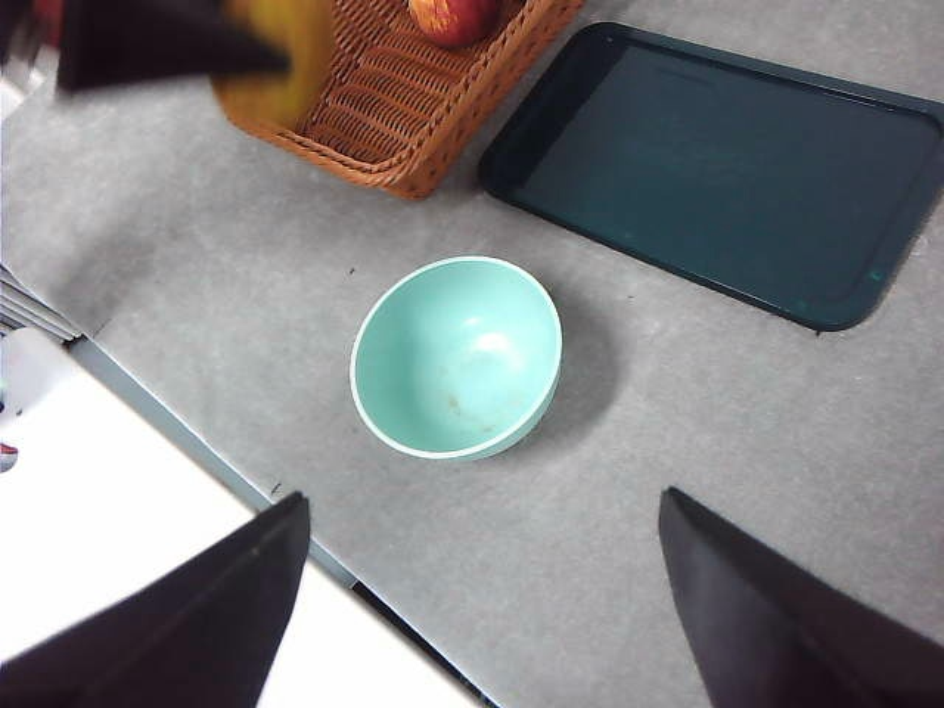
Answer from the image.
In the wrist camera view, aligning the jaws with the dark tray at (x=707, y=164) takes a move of 141mm right and 30mm up.
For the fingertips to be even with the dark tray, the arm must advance 333mm.
